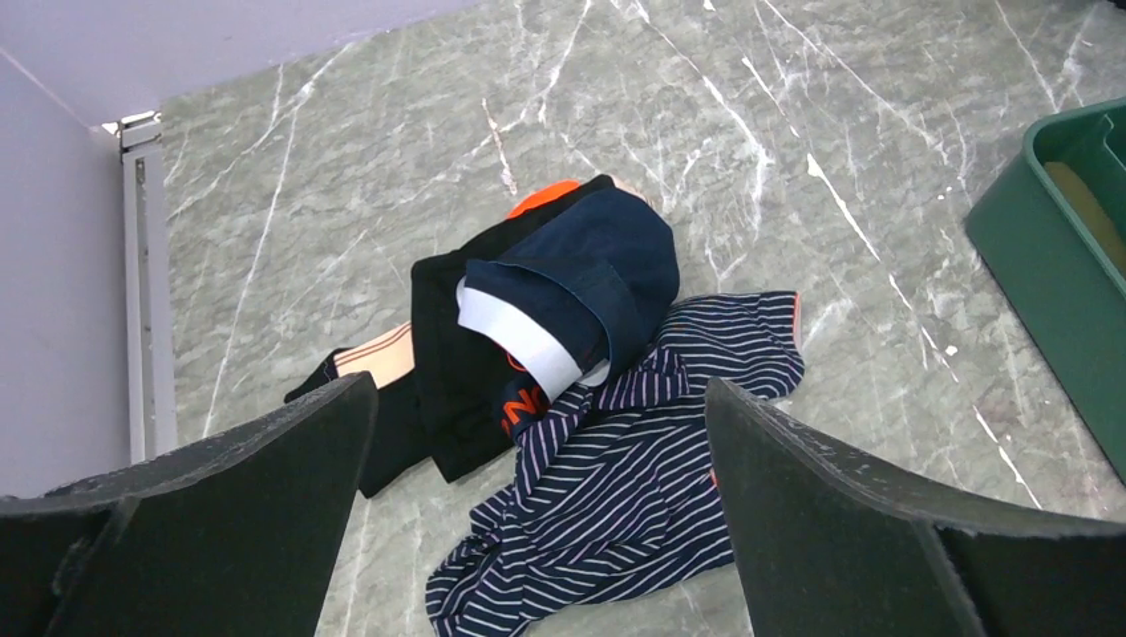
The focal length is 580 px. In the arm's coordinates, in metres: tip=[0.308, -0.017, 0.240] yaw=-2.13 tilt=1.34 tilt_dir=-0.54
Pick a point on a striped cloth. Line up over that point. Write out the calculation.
Striped cloth: at (599, 530)
Spot straight below the gripper: (578, 497)
Gap right in the image: about 0.011 m
Gap up in the image: about -0.016 m
Image right, in the arm's axes = (cos(yaw), sin(yaw)) = (cos(-2.13), sin(-2.13)) = (-0.531, -0.848)
Image up, in the arm's axes = (-sin(yaw), cos(yaw)) = (0.848, -0.531)
Move = gap right * image right + gap up * image up = 0.011 * (-0.531, -0.848) + (-0.016) * (0.848, -0.531) = (-0.019, -0.001) m
Target = tip + move = (0.308, -0.017) + (-0.019, -0.001) = (0.289, -0.018) m
Length of the move = sqrt((-0.019)^2 + (-0.001)^2) = 0.019 m
Lined up to begin with (within 0.02 m)? 0.019 < 0.02, so yes
